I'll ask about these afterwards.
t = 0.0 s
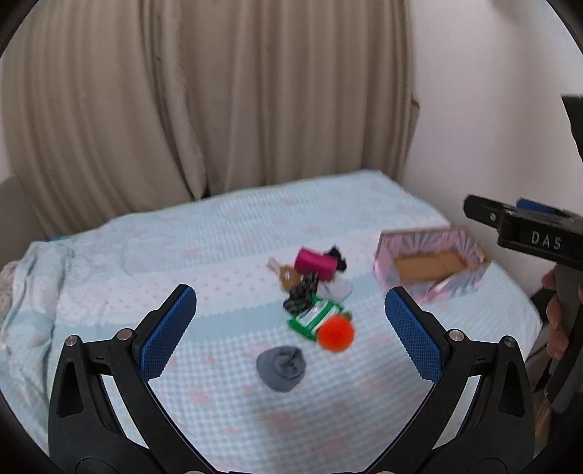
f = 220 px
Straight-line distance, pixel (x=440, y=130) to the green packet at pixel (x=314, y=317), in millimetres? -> about 997 millimeters
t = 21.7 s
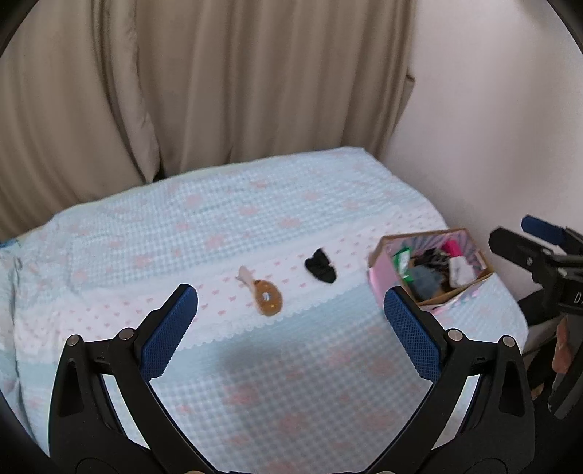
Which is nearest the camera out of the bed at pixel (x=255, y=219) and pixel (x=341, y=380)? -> pixel (x=341, y=380)
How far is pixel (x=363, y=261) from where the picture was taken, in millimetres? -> about 555 millimeters
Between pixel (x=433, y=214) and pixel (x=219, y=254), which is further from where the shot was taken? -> pixel (x=433, y=214)
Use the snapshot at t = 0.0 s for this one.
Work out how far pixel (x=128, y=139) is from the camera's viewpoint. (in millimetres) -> about 705 millimeters
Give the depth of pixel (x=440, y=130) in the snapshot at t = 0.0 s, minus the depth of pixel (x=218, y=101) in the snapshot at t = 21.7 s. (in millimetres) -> 182 millimeters
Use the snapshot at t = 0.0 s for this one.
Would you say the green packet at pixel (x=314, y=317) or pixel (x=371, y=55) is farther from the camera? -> pixel (x=371, y=55)
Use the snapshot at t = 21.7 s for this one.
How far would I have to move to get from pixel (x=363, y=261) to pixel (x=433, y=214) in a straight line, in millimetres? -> about 413 millimeters
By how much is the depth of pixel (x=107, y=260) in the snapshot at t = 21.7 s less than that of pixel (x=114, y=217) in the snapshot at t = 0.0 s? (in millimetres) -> 390 millimeters
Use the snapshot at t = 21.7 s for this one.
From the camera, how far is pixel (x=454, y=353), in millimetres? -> about 51 millimeters
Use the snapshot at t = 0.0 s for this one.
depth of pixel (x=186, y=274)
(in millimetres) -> about 619 millimeters
